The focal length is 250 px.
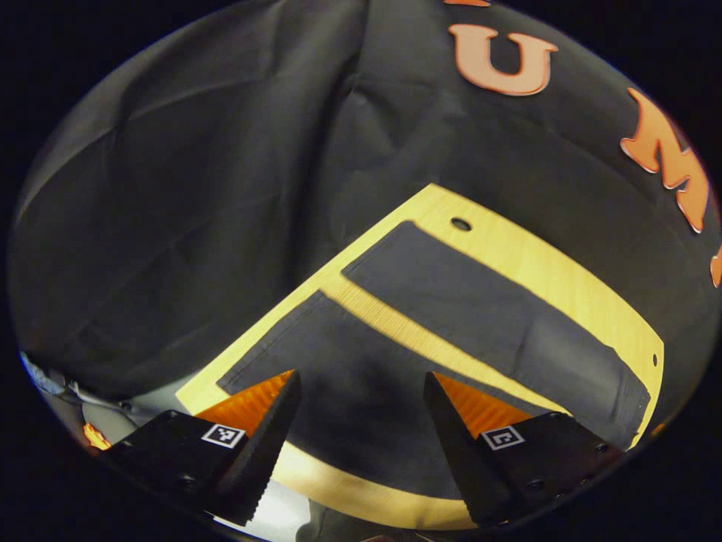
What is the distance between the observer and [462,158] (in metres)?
0.58

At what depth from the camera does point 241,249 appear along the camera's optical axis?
73.4 cm

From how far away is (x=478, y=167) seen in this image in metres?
0.57

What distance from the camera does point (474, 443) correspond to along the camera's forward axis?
6.1 centimetres

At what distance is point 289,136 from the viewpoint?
58.2 cm

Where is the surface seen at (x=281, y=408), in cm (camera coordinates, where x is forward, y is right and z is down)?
(10.0, -4.1, 8.0)

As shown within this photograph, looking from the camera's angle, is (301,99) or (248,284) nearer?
(301,99)

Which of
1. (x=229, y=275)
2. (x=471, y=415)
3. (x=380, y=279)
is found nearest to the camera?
(x=471, y=415)

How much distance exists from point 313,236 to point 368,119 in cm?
54.4

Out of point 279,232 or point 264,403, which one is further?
point 279,232

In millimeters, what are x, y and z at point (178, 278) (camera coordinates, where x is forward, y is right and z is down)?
(611, -585, 22)

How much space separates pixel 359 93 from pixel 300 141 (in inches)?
10.62

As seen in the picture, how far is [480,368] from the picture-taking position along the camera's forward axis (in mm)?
267

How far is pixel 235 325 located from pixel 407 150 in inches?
40.18

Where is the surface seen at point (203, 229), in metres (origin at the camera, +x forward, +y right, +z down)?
(0.591, -0.464, -0.142)

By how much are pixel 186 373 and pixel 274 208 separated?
1021mm

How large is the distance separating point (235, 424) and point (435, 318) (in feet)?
0.97

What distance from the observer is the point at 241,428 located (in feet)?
0.23

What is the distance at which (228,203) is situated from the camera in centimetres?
60.0

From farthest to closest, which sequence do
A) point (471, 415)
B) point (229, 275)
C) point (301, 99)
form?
point (229, 275), point (301, 99), point (471, 415)

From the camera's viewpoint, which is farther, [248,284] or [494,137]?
[248,284]

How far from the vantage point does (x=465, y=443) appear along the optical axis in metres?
0.06

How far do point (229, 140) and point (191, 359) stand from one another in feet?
3.39
